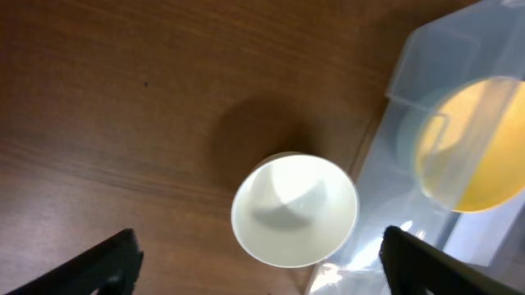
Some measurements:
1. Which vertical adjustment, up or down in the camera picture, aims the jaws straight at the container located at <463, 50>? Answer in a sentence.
Head up to aim at the container located at <463, 50>.
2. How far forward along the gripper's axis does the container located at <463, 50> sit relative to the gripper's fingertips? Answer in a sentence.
I'd say 20.6 cm.
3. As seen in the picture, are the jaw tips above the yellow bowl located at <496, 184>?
No.
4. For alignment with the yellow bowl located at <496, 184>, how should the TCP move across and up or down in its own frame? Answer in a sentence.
In the gripper frame, pointing the fingers straight at the yellow bowl located at <496, 184> calls for a shift of 22.3 cm right and 7.0 cm down.
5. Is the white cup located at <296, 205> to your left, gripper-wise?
No.
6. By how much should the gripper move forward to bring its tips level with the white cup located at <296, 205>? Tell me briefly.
16.9 cm forward.
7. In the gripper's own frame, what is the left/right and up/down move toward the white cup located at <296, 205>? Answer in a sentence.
Aligning the claw with the white cup located at <296, 205> in gripper coordinates takes 3.7 cm right and 11.7 cm down.
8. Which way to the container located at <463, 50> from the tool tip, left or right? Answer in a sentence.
I'm going with right.
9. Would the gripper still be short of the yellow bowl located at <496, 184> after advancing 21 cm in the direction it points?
No.
